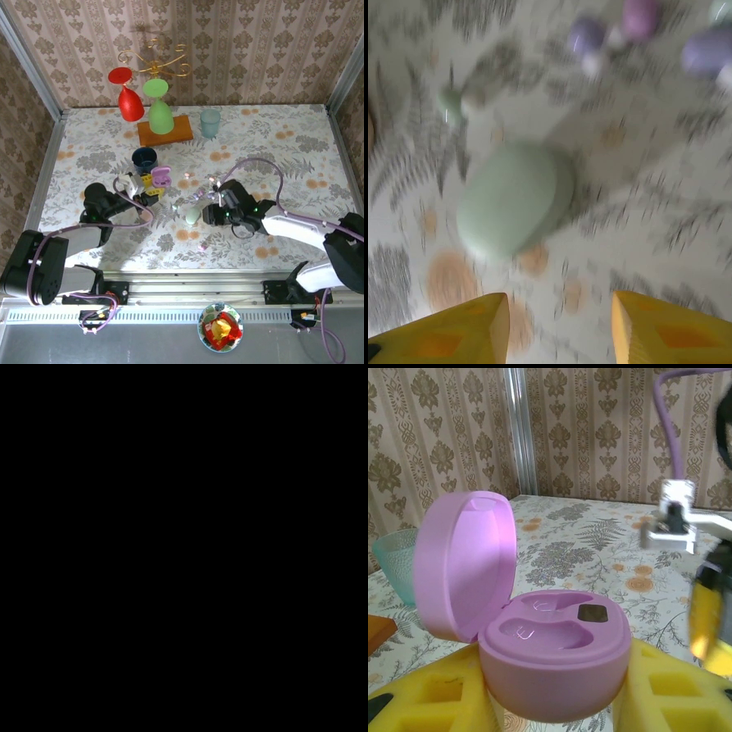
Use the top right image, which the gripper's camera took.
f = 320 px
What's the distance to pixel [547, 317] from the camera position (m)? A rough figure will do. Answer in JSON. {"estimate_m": 0.15}
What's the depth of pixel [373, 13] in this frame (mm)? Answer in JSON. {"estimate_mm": 234}
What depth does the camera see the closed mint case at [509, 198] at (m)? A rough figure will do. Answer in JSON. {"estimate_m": 0.13}
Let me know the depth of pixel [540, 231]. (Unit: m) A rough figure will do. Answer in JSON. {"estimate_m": 0.14}
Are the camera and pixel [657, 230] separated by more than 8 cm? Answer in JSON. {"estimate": true}
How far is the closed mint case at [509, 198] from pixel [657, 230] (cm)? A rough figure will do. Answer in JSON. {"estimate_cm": 6}
